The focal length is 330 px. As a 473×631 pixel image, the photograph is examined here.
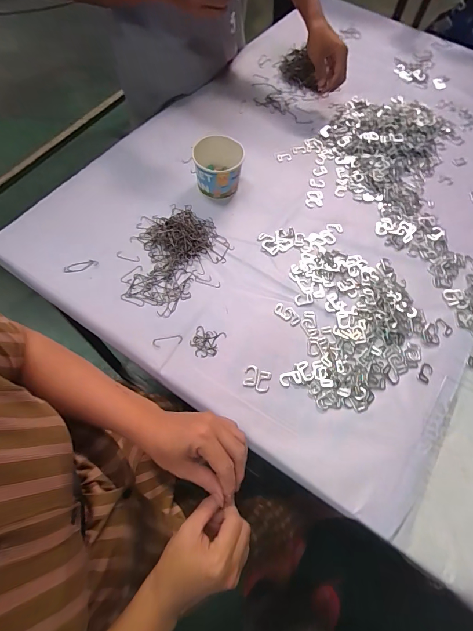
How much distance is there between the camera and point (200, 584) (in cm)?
31.0

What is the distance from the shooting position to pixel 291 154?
0.716 meters

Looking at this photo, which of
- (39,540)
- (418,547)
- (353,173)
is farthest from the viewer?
(353,173)

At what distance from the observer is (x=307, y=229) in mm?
618

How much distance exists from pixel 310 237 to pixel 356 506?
0.432m

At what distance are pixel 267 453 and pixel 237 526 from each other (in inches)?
4.70

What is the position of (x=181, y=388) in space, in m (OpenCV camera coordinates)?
(-0.081, 0.106, 0.481)

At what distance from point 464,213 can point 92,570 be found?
830 millimetres

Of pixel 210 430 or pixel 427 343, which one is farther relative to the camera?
pixel 427 343

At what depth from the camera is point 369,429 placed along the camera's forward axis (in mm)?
464

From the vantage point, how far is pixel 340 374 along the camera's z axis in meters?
0.490

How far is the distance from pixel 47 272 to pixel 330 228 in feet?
1.657

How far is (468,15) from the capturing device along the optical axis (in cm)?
103.2

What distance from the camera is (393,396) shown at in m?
0.485

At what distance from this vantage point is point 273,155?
0.711 metres

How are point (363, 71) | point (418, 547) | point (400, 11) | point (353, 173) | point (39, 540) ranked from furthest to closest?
point (400, 11) > point (363, 71) > point (353, 173) > point (418, 547) > point (39, 540)

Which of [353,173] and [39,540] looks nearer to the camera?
[39,540]

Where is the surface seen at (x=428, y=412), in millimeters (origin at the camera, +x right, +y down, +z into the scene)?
(277, 140, 478)

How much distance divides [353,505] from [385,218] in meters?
0.499

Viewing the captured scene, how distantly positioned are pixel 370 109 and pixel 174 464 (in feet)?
2.751

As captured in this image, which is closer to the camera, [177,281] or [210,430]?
[210,430]

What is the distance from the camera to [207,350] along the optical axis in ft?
1.660

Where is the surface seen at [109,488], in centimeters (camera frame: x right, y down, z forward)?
(-14.4, 19.7, 37.7)
